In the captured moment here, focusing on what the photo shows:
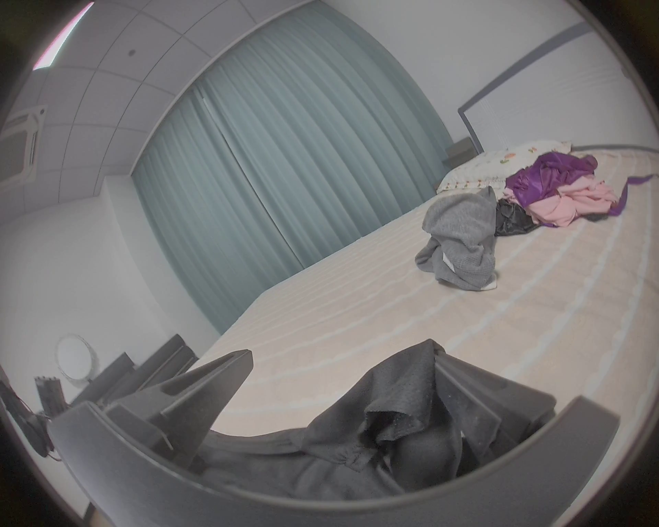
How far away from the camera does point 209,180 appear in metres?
1.471

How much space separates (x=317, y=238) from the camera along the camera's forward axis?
1521 millimetres

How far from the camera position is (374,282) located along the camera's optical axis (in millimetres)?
464

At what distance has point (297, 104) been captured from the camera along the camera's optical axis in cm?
117.3

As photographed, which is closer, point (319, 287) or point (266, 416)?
point (266, 416)

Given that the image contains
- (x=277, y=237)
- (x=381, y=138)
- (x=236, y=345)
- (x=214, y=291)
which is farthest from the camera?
(x=214, y=291)

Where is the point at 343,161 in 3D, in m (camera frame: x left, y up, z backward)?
(-0.115, 0.815, -1.291)

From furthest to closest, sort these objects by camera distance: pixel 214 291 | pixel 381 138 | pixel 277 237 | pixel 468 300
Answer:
pixel 214 291 > pixel 277 237 > pixel 381 138 > pixel 468 300

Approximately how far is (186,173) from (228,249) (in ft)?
3.272

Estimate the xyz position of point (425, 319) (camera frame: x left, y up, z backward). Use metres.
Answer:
(-0.149, -0.086, -0.247)

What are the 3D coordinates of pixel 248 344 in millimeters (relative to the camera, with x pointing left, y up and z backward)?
(277, -277, -551)

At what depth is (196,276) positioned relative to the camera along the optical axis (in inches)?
73.62

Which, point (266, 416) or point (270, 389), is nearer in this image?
point (266, 416)

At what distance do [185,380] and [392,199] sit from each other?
151.5cm

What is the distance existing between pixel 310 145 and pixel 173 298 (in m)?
2.303

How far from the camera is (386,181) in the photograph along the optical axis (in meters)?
1.300

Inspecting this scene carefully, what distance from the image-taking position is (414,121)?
113.2 centimetres

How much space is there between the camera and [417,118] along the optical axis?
3.666 feet

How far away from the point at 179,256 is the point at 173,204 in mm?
642

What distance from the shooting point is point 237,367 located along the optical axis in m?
0.073

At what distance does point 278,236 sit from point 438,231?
56.52 inches

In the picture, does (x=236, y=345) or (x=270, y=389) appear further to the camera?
(x=236, y=345)

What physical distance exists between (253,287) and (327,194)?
3.897 feet
